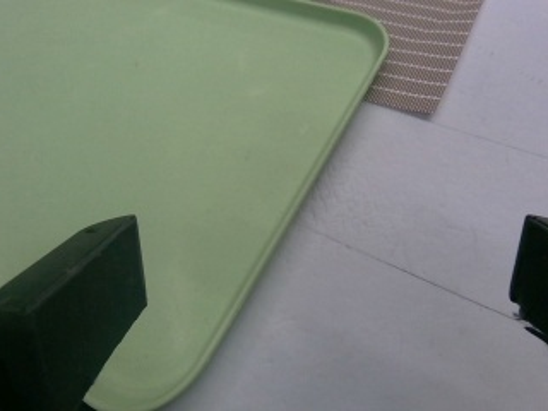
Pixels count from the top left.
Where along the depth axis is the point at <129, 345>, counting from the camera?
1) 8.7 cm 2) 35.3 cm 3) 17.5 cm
3)
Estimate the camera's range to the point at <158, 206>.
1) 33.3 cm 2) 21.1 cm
2)
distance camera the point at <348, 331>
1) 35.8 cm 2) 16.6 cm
2)
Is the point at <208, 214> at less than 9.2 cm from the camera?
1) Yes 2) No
2)
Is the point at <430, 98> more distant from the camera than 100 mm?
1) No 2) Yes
2)
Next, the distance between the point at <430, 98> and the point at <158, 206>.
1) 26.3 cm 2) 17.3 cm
2)
